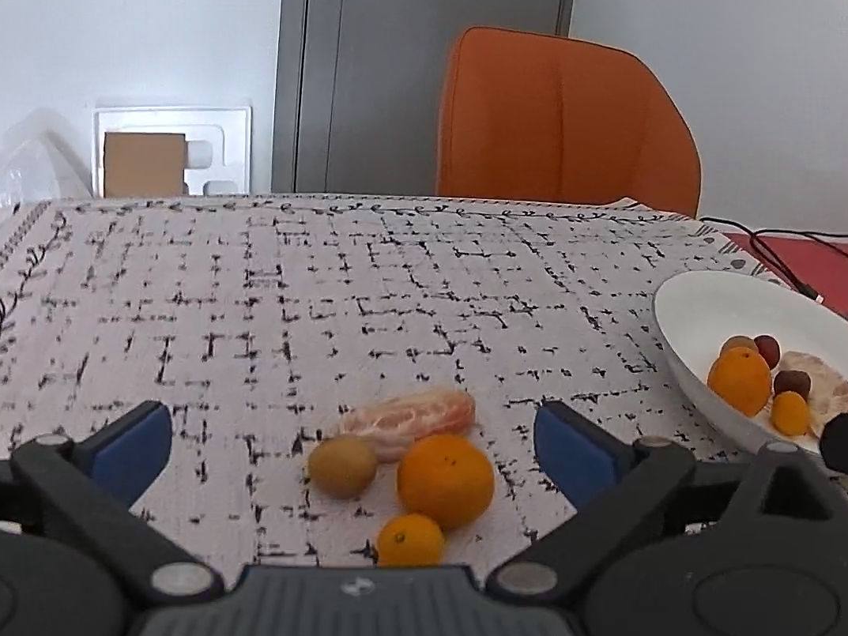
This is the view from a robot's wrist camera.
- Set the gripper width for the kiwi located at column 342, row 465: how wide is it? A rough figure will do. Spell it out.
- Three centimetres
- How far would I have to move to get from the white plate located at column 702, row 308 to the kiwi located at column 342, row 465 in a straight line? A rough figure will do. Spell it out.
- Twenty-eight centimetres
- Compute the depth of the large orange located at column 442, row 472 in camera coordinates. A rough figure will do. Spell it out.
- Twenty-one centimetres
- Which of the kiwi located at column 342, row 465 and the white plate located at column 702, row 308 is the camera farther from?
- The white plate
